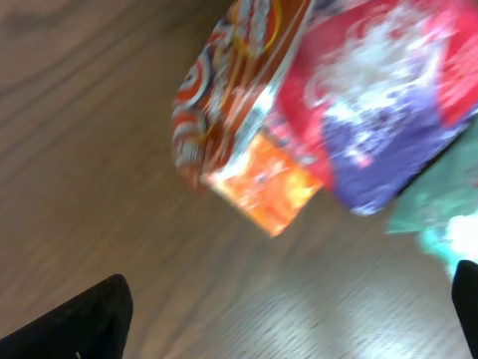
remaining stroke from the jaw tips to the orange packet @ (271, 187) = 13cm
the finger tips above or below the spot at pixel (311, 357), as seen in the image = above
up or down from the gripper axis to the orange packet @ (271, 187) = down
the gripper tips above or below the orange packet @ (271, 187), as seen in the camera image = below
